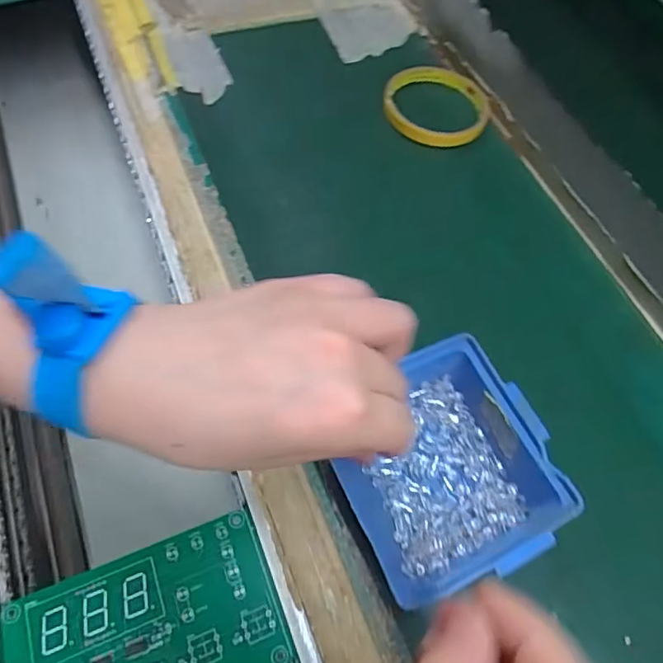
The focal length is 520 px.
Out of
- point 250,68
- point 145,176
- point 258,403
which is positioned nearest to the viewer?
point 258,403

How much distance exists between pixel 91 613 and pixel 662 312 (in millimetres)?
373

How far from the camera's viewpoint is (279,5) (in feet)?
1.575

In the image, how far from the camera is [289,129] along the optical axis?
16.04 inches

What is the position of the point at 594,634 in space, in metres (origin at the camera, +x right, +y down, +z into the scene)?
(0.129, 0.148, 0.255)

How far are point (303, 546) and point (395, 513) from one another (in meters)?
0.050

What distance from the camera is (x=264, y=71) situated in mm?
433

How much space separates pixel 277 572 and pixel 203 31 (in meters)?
0.438

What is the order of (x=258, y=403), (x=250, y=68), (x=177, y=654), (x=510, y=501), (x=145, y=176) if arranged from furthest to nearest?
(x=250, y=68), (x=145, y=176), (x=510, y=501), (x=177, y=654), (x=258, y=403)

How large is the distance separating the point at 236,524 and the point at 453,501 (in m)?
0.116

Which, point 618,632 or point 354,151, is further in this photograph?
point 354,151

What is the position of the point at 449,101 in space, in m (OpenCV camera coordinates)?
(0.099, -0.193, 0.438)

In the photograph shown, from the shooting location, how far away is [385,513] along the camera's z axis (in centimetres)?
26.9

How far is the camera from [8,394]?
0.199 meters

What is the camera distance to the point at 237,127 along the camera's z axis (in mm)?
406

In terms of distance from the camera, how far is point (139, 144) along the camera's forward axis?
15.51 inches

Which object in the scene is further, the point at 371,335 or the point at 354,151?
the point at 354,151

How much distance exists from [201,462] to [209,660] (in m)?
0.123

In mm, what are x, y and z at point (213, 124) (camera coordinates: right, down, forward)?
(-92, -162, 409)

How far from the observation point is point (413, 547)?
257mm

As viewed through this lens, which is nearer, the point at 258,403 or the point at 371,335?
the point at 258,403

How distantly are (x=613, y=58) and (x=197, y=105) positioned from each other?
1.836 metres

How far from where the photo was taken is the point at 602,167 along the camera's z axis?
0.344 meters
